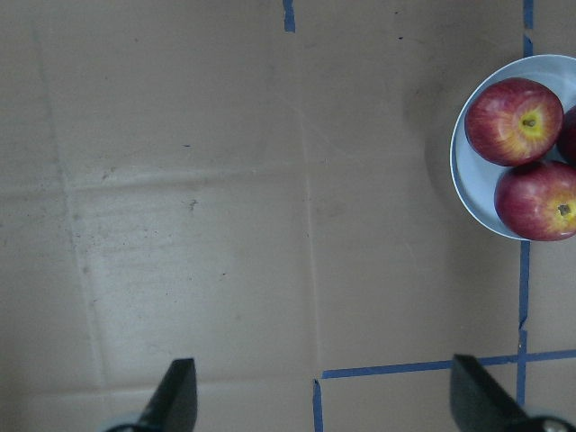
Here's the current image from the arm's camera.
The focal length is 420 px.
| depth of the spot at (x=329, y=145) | 0.43 m |
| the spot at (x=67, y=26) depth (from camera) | 0.40 m |
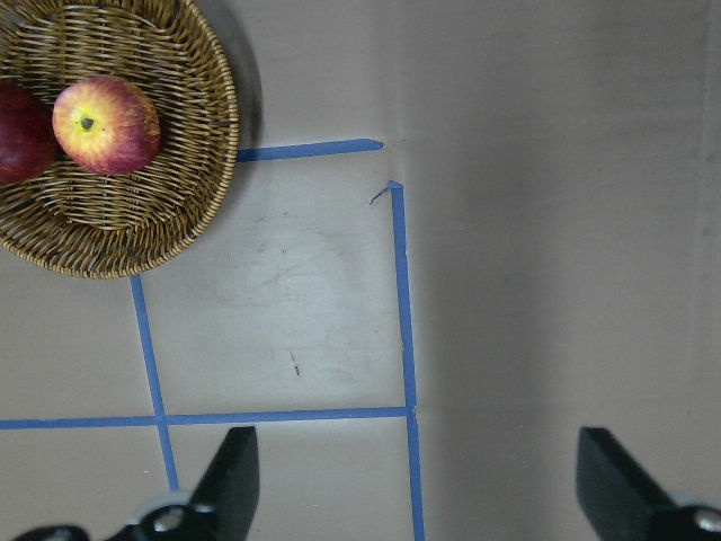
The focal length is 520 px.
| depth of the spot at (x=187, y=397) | 0.49 m |
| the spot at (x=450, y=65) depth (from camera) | 0.41 m |
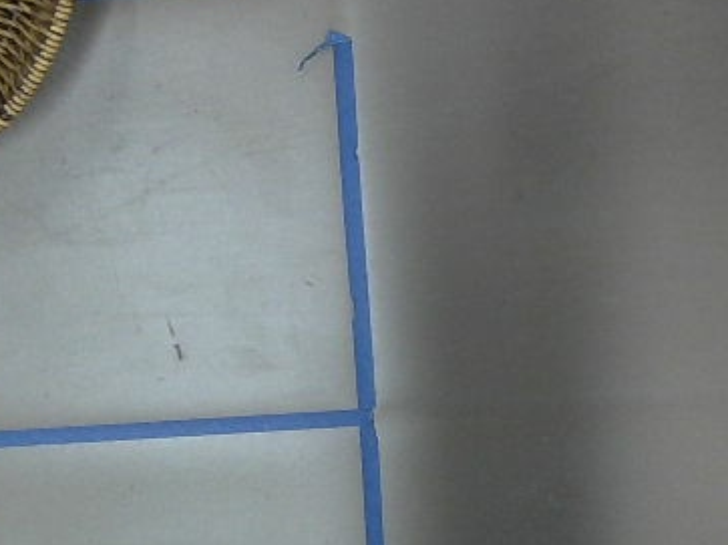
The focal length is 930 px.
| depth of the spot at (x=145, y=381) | 0.51 m |
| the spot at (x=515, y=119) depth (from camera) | 0.48 m |
